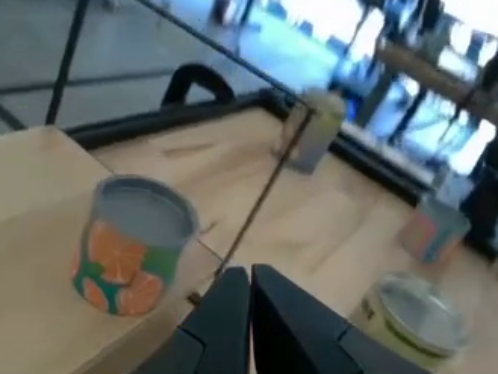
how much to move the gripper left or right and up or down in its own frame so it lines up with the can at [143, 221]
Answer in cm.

left 4.5 centimetres / down 5.1 centimetres

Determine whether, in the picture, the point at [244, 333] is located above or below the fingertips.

below

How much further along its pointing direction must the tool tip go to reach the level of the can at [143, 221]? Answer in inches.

around 6.5 inches

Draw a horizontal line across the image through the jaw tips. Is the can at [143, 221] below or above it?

above

